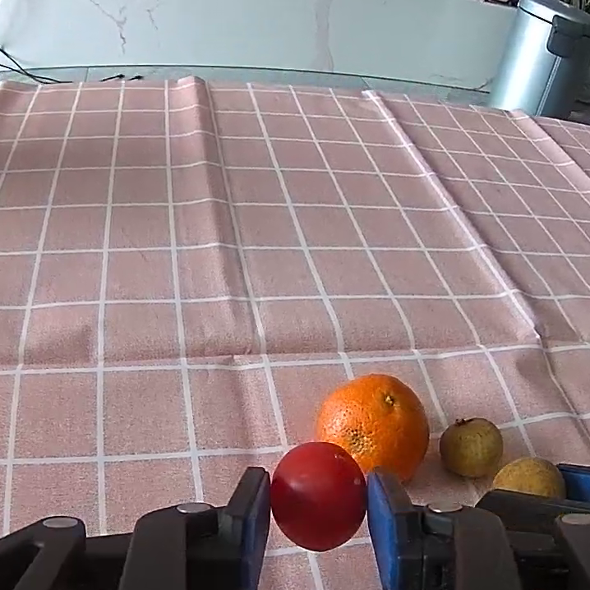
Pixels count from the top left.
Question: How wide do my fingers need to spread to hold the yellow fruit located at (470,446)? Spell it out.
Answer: Three centimetres.

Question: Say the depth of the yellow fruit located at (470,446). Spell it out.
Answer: Twenty-five centimetres.

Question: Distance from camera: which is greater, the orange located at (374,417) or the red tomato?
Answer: The orange.

